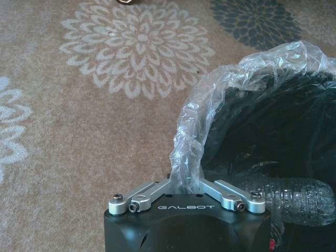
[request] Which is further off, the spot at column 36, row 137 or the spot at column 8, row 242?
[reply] the spot at column 36, row 137
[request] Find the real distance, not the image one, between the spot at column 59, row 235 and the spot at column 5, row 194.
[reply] approx. 12.8 cm
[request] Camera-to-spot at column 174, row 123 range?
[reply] approx. 52.0 cm
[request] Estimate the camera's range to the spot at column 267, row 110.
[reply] approx. 22.0 cm
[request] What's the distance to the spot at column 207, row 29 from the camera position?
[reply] approx. 70.7 cm
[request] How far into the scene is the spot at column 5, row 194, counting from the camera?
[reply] approx. 38.0 cm
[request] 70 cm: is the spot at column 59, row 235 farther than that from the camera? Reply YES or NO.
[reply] NO
